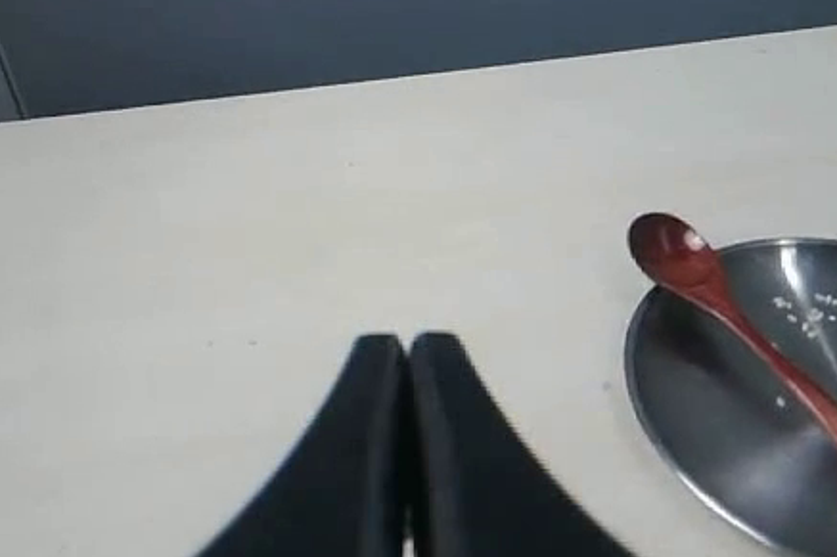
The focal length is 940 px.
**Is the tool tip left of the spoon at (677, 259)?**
yep

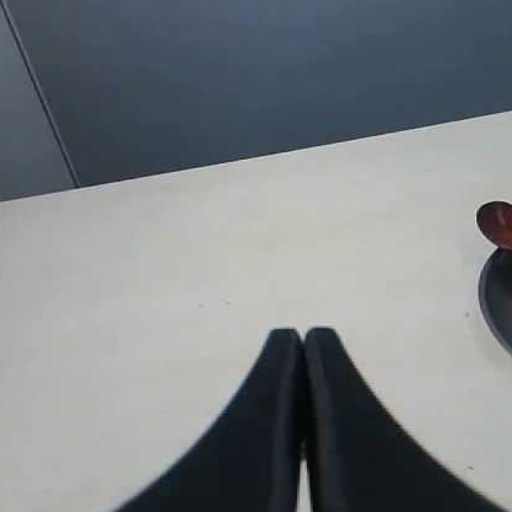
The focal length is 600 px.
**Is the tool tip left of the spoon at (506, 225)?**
yep

